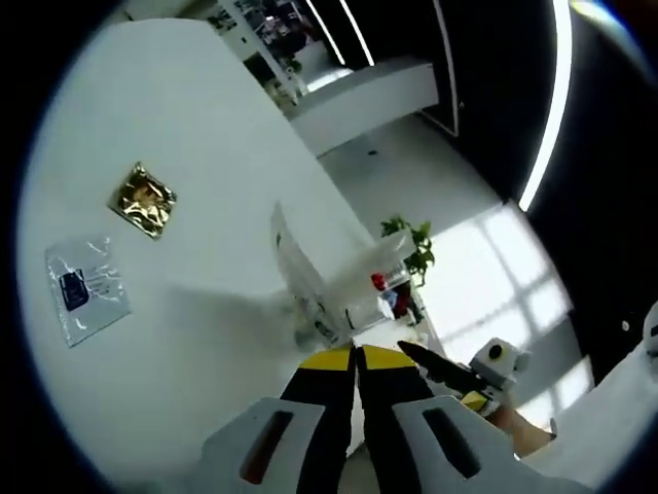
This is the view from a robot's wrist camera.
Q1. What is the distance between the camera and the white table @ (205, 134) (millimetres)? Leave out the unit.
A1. 244

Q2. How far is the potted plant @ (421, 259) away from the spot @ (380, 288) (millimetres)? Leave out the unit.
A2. 844

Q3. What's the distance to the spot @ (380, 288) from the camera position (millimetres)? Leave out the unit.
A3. 286

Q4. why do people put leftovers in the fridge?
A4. the cold slows down bacteria so the food stays good for longer.

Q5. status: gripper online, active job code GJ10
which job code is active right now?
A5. job code GJ10

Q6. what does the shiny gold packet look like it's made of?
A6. it looks like crinkly metallic foil or foil-like plastic.

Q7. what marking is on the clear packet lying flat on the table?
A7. it has a dark, blocky printed patch with some small dark marks next to it.

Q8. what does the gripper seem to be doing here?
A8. handling small packets on a table

